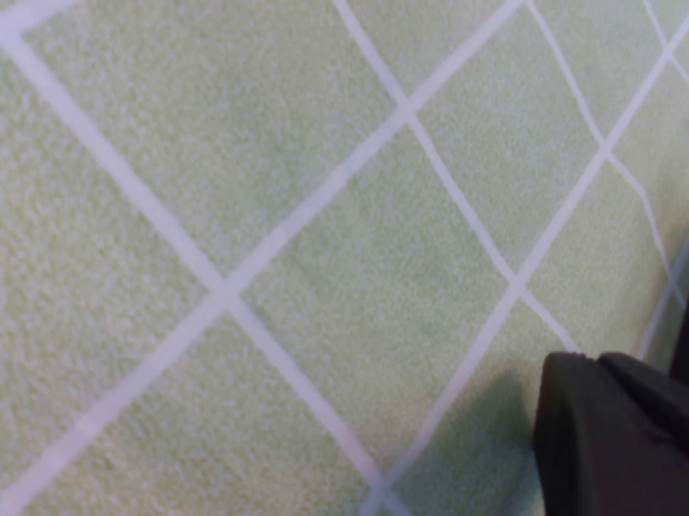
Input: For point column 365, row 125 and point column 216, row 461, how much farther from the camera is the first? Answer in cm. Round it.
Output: 2 cm
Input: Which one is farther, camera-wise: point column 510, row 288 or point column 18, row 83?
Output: Point column 510, row 288
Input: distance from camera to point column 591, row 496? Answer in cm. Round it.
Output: 7 cm
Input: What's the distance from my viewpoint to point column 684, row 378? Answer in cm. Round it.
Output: 15 cm
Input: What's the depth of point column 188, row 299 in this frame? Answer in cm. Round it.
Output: 8 cm
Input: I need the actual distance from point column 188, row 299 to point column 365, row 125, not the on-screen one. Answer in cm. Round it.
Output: 4 cm
